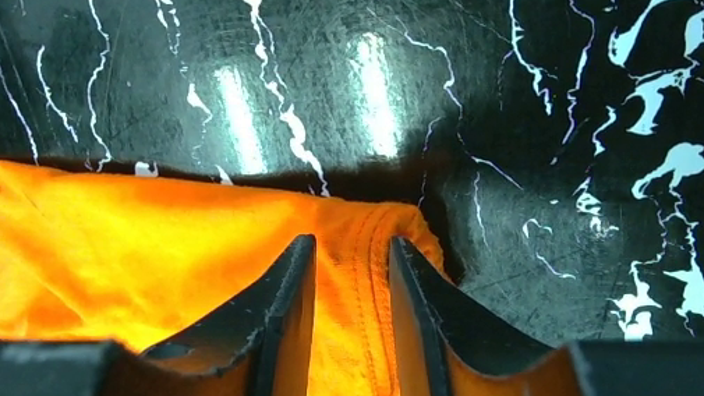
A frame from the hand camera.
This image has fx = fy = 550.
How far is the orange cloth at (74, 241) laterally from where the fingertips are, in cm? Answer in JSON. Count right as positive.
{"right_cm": -12}
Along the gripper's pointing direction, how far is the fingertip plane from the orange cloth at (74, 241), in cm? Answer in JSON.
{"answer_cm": 5}
